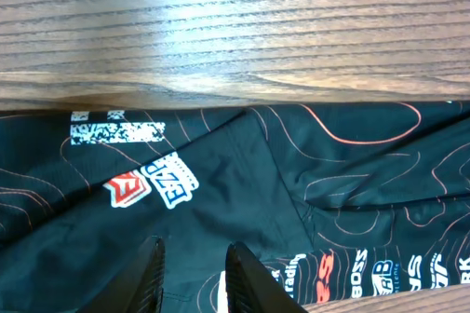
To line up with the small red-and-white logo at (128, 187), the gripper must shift left.
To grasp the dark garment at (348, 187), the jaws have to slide right.
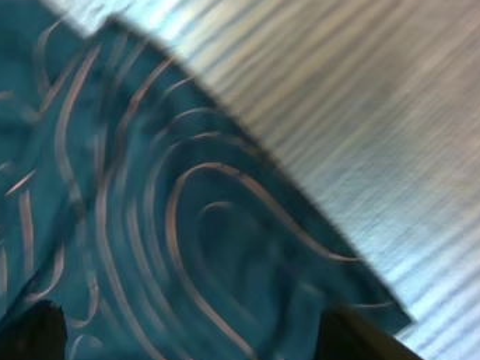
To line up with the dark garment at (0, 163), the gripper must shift left.
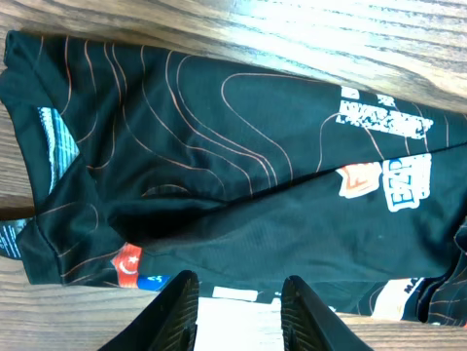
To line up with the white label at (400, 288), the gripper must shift right.
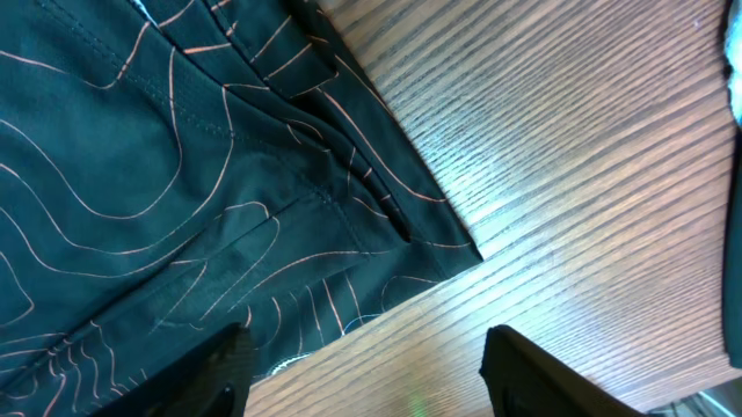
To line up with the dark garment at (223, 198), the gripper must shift left.
